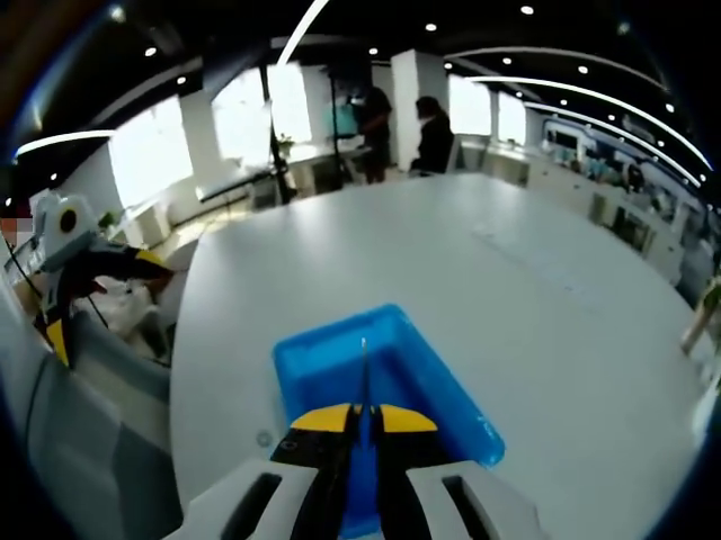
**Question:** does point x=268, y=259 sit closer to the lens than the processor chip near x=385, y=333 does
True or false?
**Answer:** There isn't a processor chip in this view.

